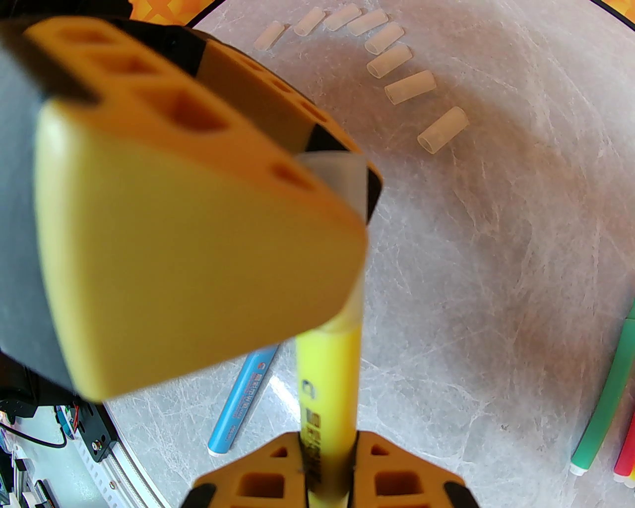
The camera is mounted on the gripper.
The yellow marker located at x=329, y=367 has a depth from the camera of 69 millimeters.
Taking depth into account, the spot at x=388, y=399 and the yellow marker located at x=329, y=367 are 129 millimeters apart.
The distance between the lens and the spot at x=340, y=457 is 76 millimeters.
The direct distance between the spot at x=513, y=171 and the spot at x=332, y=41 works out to 199 millimeters.
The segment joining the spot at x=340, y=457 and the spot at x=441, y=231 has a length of 150 millimeters.
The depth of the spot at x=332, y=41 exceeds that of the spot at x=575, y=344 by 103 millimeters.
